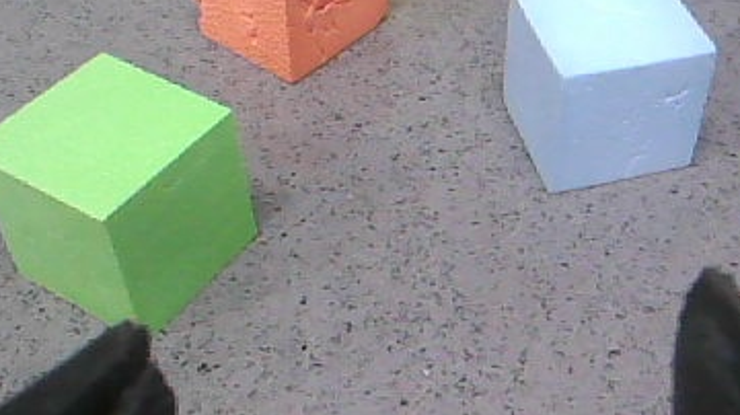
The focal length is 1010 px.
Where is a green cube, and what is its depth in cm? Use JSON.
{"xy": [116, 181], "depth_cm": 30.9}
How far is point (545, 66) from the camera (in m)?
0.365
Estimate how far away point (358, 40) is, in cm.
45.9
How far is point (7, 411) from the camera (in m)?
0.086
